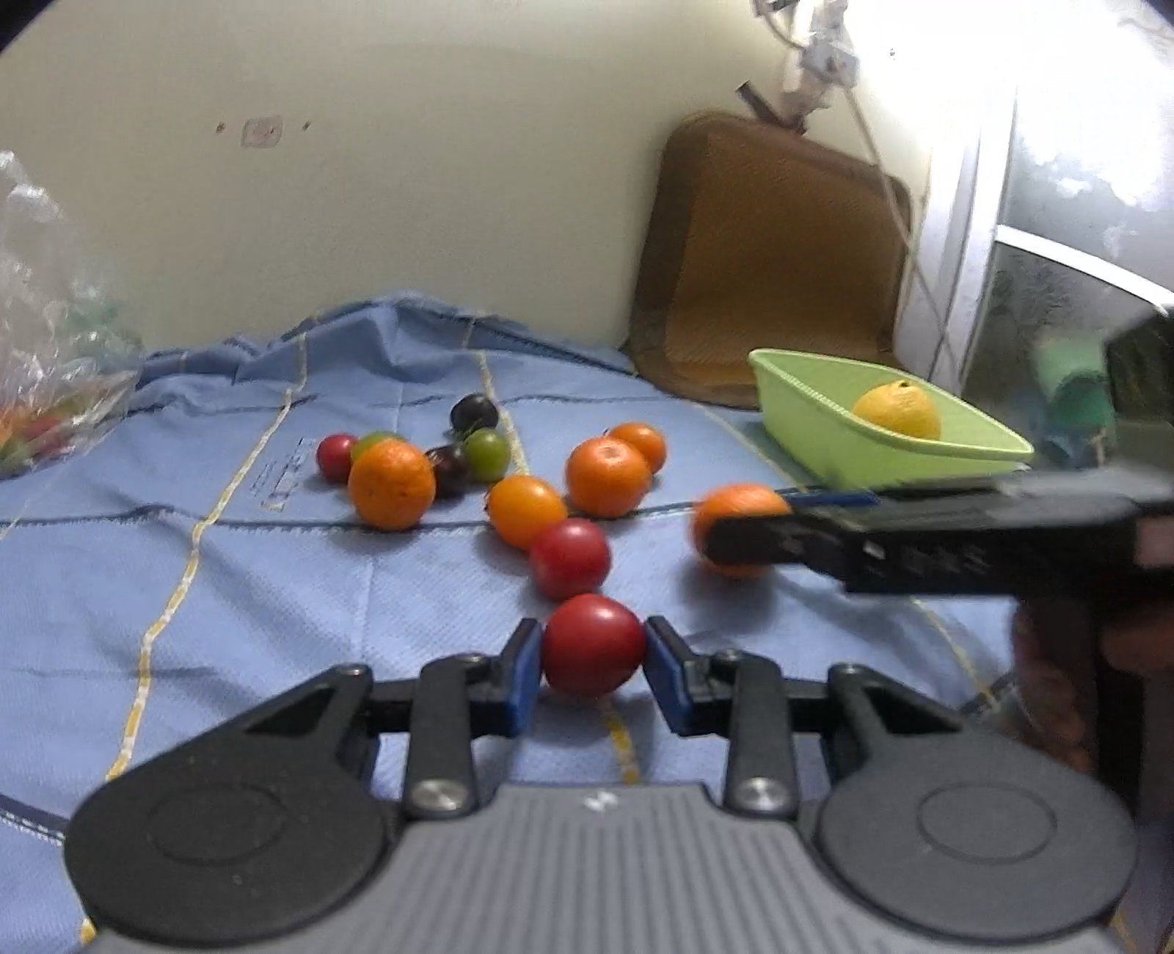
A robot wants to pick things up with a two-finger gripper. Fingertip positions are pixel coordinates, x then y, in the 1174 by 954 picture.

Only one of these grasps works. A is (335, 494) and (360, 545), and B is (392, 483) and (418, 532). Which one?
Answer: B

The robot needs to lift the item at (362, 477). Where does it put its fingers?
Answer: [[313, 512], [472, 500]]

